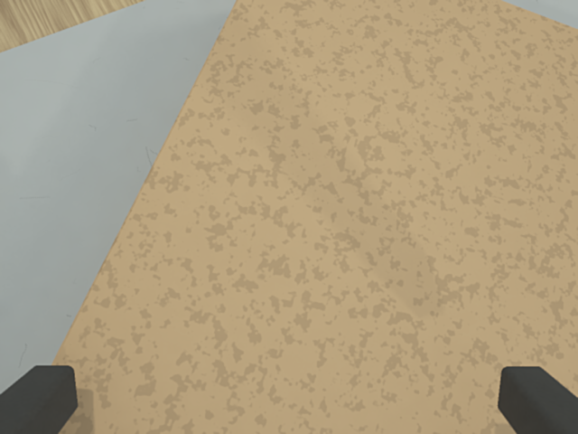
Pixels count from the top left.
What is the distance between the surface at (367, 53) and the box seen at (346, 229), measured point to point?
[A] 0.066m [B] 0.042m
A
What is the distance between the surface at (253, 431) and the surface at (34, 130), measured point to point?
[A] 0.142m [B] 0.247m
A
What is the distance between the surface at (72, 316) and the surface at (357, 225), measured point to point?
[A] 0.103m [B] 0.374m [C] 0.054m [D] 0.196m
A
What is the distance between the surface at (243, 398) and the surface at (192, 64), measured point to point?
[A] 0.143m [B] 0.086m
A
